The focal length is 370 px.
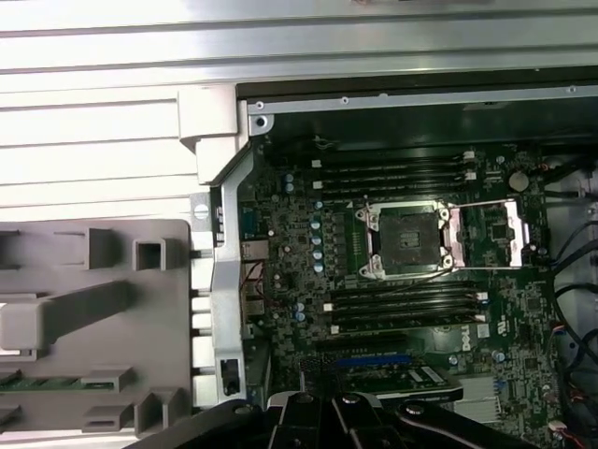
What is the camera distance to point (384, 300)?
361mm

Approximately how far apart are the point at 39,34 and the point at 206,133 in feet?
1.029

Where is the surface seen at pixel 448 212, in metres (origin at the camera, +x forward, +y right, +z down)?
(0.361, 0.147, -0.015)

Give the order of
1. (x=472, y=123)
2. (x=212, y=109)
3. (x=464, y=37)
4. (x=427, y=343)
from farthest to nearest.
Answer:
1. (x=464, y=37)
2. (x=427, y=343)
3. (x=472, y=123)
4. (x=212, y=109)

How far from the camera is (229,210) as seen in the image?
227mm

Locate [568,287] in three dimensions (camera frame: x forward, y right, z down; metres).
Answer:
(0.374, 0.277, 0.060)

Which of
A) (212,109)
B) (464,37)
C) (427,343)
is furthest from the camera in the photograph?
(464,37)

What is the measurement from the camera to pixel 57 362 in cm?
36.7

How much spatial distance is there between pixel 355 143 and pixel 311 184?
57 mm

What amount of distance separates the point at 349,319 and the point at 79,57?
386 mm

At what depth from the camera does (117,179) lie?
1.247ft

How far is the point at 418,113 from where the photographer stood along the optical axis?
0.240 m

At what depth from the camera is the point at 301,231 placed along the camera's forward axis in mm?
362

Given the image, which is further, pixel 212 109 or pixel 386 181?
pixel 386 181

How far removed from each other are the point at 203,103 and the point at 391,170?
0.211 metres

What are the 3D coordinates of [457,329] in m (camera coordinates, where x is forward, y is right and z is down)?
(0.364, 0.158, 0.100)

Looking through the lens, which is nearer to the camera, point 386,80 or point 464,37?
point 386,80

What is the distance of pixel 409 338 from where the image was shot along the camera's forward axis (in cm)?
36.2

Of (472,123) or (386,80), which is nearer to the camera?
(386,80)

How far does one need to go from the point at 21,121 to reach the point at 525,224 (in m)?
0.495

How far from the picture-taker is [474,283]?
0.363m

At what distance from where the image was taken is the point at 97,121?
382 mm

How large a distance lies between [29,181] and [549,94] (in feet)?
1.499
